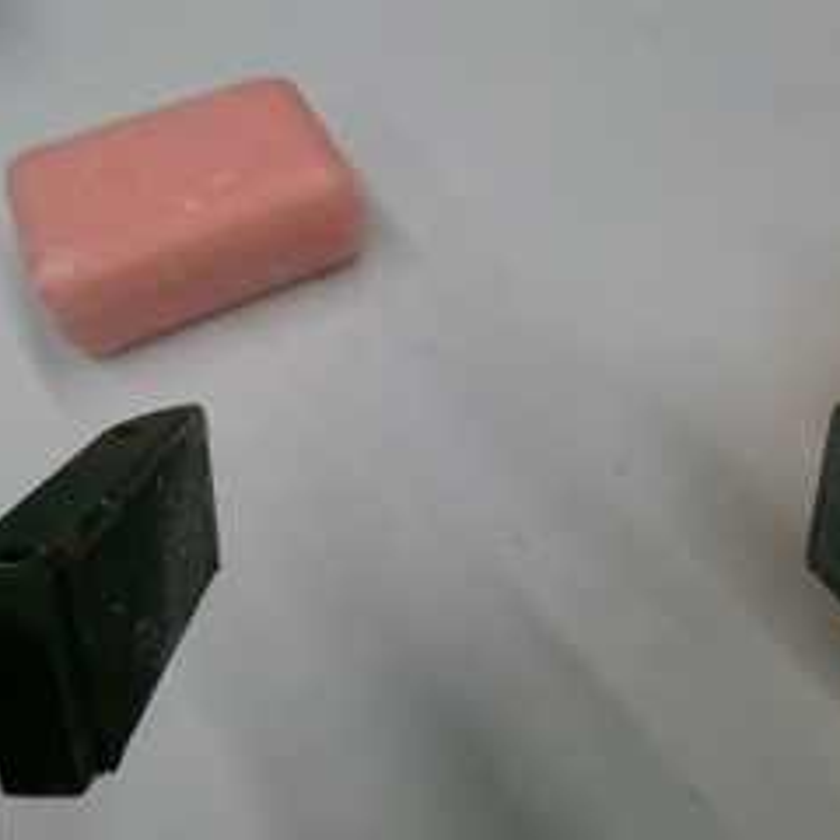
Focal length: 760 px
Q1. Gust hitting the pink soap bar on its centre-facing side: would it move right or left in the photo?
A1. left

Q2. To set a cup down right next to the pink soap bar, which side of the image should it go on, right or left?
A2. left

